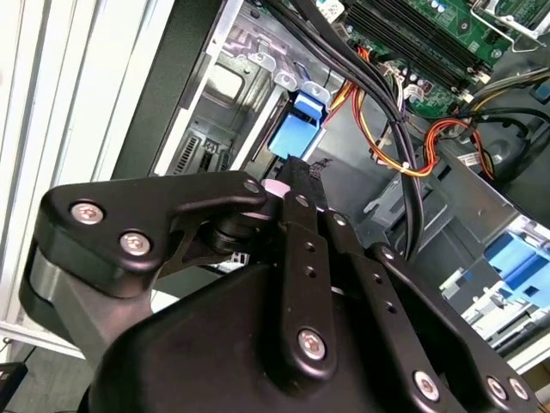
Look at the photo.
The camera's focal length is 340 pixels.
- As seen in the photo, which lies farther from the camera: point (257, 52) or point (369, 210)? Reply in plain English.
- Point (369, 210) is the more distant one.
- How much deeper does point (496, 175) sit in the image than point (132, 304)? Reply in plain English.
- That's about 31.3 cm.
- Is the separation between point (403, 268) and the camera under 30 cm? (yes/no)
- Yes.
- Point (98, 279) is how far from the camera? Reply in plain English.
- It's about 6.7 cm away.
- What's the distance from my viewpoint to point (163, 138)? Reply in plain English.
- 18.8 cm, roughly.
